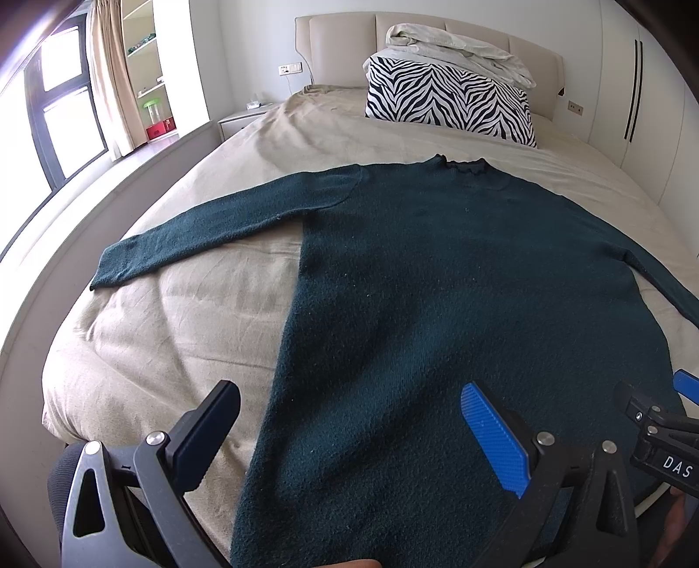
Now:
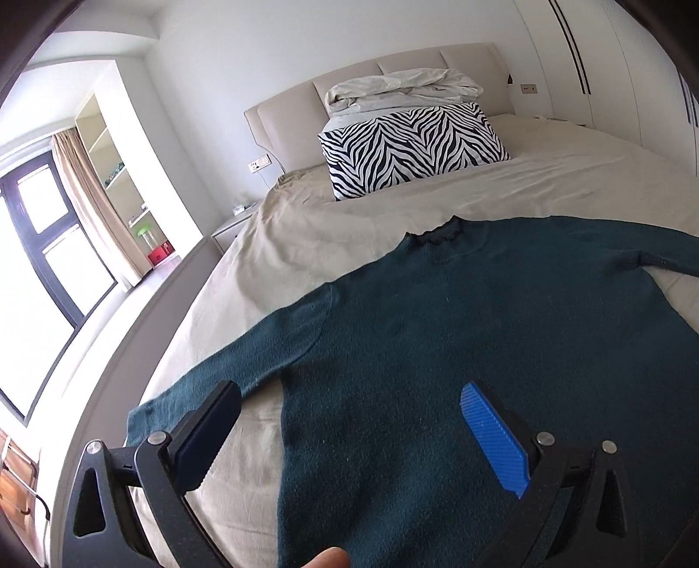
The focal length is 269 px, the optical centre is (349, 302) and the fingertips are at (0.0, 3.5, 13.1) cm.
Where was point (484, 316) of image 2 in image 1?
[495, 232]
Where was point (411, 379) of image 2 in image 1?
[432, 250]
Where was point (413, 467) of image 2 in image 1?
[430, 317]
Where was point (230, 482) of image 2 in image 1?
[223, 307]
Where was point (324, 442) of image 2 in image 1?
[346, 276]
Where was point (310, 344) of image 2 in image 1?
[336, 201]
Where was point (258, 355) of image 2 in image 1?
[279, 200]
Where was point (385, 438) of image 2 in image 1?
[405, 288]
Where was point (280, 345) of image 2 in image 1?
[304, 197]
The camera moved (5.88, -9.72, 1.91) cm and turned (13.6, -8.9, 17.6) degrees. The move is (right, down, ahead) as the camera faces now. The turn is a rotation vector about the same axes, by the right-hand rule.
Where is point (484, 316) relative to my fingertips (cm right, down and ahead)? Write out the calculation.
Match in image 1: (495, 232)
Lens distortion: too large to triangulate
Estimated depth: about 26.6 cm
Right of the camera: about 14.6 cm
Down from the camera: about 1.5 cm
From the fingertips = (right, down, depth) - fingertips = (14.6, 1.5, 26.6) - (0.0, 3.5, 13.1) = (14.6, -2.0, 13.5) cm
Between the fingers? no
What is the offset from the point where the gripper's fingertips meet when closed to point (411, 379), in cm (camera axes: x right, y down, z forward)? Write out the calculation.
Match in image 1: (432, 250)
Lens distortion: too large to triangulate
Estimated depth: about 24.5 cm
Right of the camera: about 6.0 cm
Down from the camera: about 7.4 cm
From the fingertips = (right, down, depth) - fingertips = (6.0, 7.4, 24.5) - (0.0, 3.5, 13.1) = (6.0, 3.9, 11.4) cm
Between the fingers? no
